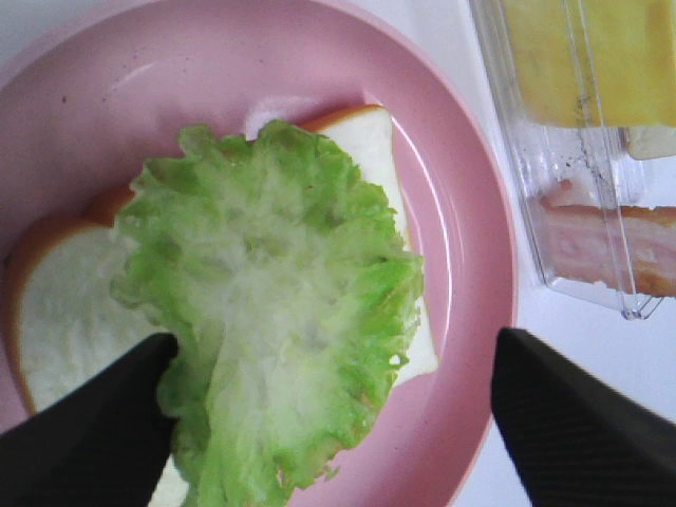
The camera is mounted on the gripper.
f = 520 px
- in-plane offset from the gripper's centerline to the plate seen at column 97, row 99: 6.3 cm left and 5.5 cm up
